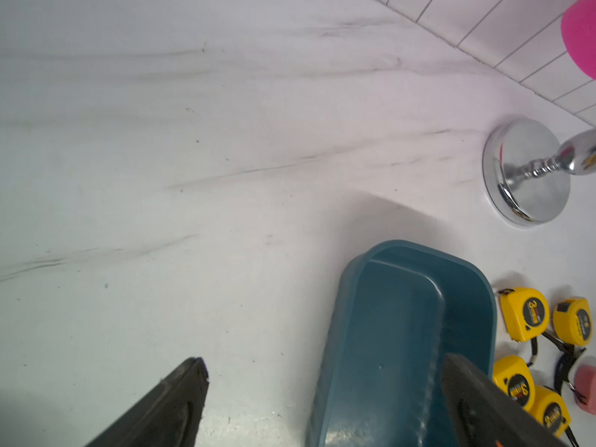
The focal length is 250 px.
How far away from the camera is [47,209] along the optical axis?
22.6 centimetres

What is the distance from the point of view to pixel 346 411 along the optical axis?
259 mm

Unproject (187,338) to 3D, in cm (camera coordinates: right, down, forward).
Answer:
(-10.0, 9.9, 23.7)

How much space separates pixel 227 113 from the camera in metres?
0.27

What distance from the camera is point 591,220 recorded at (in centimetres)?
38.1

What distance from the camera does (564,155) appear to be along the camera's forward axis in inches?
11.31

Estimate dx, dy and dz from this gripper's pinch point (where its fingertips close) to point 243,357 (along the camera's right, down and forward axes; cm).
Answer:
(-5.8, 7.0, 15.0)

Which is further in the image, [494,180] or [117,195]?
[494,180]

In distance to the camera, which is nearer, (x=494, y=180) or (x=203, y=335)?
(x=203, y=335)

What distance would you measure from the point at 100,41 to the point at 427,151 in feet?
1.21

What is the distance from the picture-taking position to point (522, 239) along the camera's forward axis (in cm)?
34.2

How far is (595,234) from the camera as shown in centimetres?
38.0

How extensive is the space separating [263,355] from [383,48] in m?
0.37

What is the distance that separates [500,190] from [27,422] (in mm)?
532

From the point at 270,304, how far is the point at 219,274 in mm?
57

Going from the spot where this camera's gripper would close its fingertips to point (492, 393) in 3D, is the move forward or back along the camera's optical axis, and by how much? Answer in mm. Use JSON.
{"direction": "back", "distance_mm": 32}

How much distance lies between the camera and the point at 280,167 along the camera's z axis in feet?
0.90

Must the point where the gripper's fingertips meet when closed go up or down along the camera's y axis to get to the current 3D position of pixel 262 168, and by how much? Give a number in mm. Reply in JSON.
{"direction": "up", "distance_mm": 105}

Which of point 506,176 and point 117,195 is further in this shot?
point 506,176

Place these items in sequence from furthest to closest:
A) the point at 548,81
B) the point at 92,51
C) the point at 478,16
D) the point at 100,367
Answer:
1. the point at 548,81
2. the point at 478,16
3. the point at 92,51
4. the point at 100,367

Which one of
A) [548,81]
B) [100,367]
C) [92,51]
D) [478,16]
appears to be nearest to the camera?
[100,367]

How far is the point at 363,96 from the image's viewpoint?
305 millimetres

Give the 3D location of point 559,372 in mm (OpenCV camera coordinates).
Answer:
(371, 198, 330)

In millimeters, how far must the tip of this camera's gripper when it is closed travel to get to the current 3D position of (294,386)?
187

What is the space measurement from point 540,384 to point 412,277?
0.25 metres

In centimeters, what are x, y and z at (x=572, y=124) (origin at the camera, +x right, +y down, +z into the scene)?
(46.5, -15.8, 39.3)

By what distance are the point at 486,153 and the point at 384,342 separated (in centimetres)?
28.1
